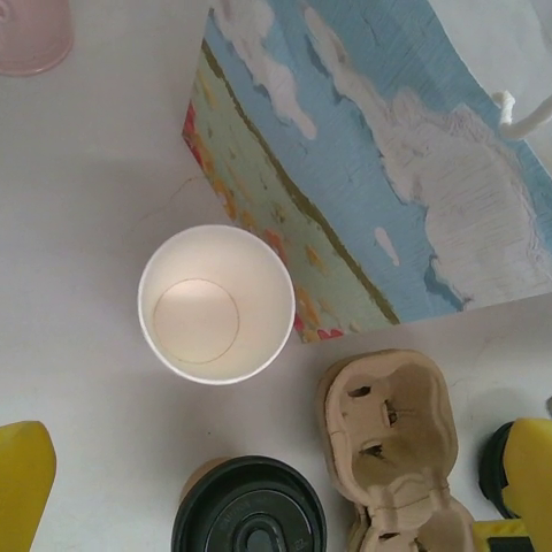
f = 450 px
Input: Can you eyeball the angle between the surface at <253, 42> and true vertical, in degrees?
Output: Roughly 1°
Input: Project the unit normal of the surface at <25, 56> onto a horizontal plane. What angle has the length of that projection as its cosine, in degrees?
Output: Roughly 1°
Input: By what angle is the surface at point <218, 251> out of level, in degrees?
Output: Roughly 84°
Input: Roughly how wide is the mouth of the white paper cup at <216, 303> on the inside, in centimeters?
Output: Roughly 8.1 cm
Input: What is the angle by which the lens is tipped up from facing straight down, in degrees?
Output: Roughly 22°
